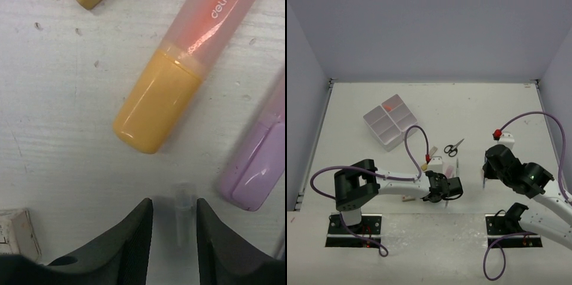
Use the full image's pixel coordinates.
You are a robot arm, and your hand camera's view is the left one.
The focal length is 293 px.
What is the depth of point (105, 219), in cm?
15.5
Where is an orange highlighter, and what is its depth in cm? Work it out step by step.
Pixel: (167, 88)
Edges: (159, 45), (206, 75)
Span in pixels = √((206 - 159)² + (75 - 45)²) = 56 px
True span ≈ 2.3 cm
Depth = focal length × true span / span in pixels = 293 × 2.3 / 56 = 12.0 cm
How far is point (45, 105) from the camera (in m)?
0.139
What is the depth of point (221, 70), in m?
0.135
